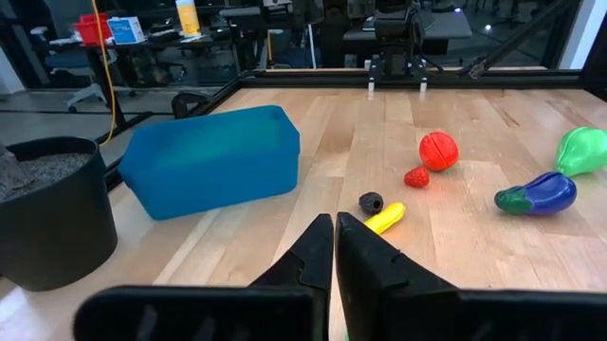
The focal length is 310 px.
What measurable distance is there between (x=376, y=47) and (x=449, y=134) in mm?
578

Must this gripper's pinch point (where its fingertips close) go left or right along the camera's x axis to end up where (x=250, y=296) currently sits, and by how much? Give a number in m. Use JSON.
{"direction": "left", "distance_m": 0.016}

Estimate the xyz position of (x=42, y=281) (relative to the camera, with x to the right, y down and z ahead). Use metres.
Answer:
(-0.217, 0.089, 0.250)

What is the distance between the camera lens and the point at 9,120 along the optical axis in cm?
320.4

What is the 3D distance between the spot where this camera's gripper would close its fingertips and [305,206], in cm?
22.3

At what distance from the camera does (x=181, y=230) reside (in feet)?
1.021

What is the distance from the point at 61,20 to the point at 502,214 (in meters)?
4.427

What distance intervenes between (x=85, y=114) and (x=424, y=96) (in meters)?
3.707

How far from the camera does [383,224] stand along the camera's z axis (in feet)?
0.936

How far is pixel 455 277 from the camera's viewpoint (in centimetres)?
24.3

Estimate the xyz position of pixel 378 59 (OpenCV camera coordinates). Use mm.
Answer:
(176, -278, 742)

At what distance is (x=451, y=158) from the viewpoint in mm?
354

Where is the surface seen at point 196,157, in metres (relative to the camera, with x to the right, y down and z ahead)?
(-0.148, -0.021, 0.415)

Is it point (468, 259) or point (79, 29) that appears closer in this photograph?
point (468, 259)

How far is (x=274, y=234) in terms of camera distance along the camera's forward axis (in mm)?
298

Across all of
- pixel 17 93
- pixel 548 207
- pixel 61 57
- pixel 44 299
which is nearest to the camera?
pixel 44 299

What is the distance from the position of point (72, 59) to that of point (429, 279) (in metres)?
4.156

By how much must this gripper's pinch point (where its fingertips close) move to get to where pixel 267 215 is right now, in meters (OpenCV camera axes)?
(-0.050, 0.025, 0.213)

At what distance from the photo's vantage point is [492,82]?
61.2 cm

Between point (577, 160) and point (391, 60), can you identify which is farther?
point (391, 60)

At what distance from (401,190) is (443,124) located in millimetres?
204

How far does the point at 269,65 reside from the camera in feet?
8.144

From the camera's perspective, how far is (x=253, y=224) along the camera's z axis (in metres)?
0.314

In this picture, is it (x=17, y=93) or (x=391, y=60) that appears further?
(x=17, y=93)

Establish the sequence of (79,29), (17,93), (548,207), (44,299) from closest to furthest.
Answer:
(44,299), (548,207), (79,29), (17,93)

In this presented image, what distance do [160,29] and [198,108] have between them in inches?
74.20

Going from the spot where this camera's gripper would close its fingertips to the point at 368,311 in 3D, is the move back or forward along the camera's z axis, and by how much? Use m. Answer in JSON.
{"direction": "back", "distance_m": 0.043}
